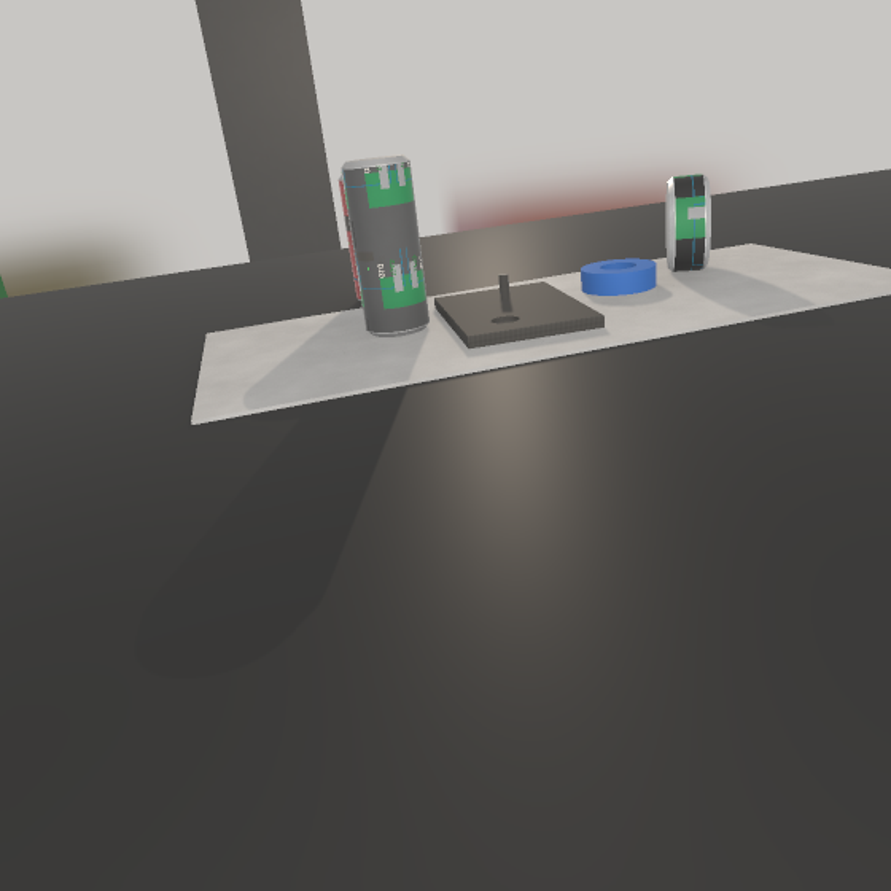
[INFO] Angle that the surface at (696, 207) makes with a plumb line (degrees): 26
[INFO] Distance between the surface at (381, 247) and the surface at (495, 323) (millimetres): 105
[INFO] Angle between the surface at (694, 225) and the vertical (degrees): 6
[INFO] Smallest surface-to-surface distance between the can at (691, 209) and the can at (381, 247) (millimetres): 228
